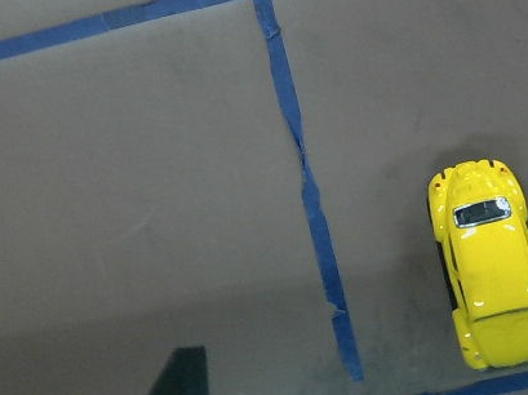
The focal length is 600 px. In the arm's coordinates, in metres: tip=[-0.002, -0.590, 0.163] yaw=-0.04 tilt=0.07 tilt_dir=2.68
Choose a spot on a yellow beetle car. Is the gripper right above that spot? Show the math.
Yellow beetle car: pixel (501, 314)
Going straight down, the gripper lands at: (384, 232)
Error right in the picture: about 0.055 m
Error up in the picture: about -0.032 m
Picture right, in the arm's axes = (cos(yaw), sin(yaw)) = (cos(-0.04), sin(-0.04)) = (0.999, -0.040)
Picture up, in the arm's axes = (-sin(yaw), cos(yaw)) = (0.040, 0.999)
Move = error right * picture right + error up * picture up = 0.055 * (0.999, -0.040) + (-0.032) * (0.040, 0.999) = (0.054, -0.034) m
Target = tip + move = (-0.002, -0.590) + (0.054, -0.034) = (0.052, -0.624) m
Length of the move = sqrt(0.054^2 + (-0.034)^2) = 0.064 m
Lined up (within 0.02 m)? 0.064 >= 0.02, so no
